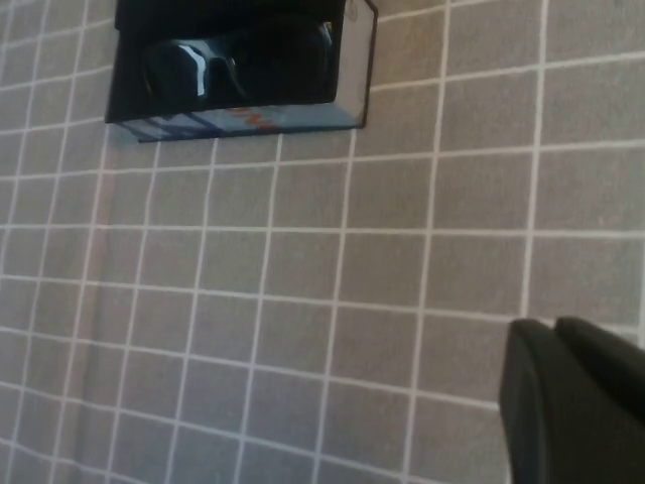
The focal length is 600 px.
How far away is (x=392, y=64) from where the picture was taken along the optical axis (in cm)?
33.4

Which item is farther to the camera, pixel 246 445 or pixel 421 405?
pixel 246 445

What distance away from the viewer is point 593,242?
272 millimetres

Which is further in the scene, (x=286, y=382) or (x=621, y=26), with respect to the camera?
(x=286, y=382)

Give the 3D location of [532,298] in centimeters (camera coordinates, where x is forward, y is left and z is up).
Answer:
(28.0, -10.0, -2.3)

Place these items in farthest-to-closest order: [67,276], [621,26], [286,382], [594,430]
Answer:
[67,276] → [286,382] → [621,26] → [594,430]

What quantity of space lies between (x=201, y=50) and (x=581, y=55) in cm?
21.1

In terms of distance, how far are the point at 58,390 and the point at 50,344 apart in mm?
33

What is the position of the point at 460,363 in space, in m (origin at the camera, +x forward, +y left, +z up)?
(0.291, -0.070, -0.055)

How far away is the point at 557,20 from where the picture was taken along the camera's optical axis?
295 mm

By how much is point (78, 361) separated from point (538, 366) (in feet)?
1.235

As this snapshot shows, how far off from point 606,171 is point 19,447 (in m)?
0.404

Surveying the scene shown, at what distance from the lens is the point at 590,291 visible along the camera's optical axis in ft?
0.883

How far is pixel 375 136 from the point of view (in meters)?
0.332

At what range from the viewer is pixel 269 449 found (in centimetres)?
33.2

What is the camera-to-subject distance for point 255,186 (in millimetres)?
365

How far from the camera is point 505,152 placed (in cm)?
29.7
